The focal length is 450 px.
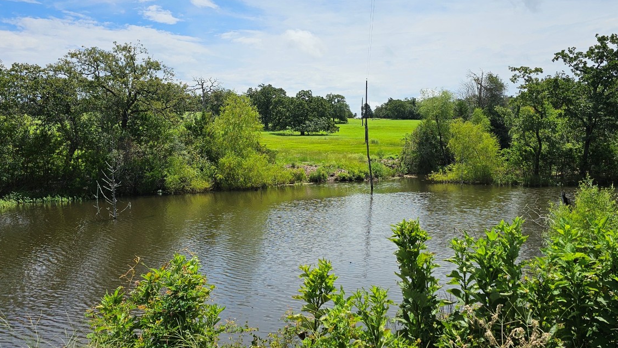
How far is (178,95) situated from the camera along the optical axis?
34.3 meters

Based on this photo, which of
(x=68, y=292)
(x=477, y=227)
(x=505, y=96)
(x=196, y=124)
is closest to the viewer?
(x=68, y=292)

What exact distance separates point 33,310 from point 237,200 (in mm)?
20068

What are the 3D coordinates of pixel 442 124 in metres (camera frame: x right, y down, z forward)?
(13.55, -4.99, 45.32)

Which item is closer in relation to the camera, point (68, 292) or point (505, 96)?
point (68, 292)

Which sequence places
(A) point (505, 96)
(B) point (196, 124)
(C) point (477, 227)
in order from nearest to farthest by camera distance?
(C) point (477, 227), (B) point (196, 124), (A) point (505, 96)

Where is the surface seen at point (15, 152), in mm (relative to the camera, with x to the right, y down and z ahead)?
(-20270, -1523, 31971)

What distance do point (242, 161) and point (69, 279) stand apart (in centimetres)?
2283

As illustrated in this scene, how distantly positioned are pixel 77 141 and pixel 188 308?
32.0m

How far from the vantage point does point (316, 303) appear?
20.0ft

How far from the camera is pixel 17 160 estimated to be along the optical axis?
3192 centimetres

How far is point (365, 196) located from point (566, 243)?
90.6 ft

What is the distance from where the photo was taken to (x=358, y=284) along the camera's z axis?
13.3 m

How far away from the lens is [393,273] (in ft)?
47.2

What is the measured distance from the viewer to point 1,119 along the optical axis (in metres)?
31.3

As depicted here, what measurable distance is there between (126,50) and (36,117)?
302 inches

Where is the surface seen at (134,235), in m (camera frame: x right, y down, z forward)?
(-7.95, 2.79, 21.06)

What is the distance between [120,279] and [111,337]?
30.0ft

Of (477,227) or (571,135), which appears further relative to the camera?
(571,135)

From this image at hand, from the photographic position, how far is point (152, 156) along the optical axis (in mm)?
34789

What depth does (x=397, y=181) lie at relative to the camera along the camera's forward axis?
142 feet

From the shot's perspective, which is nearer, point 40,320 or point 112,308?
point 112,308

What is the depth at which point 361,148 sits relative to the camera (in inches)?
2353
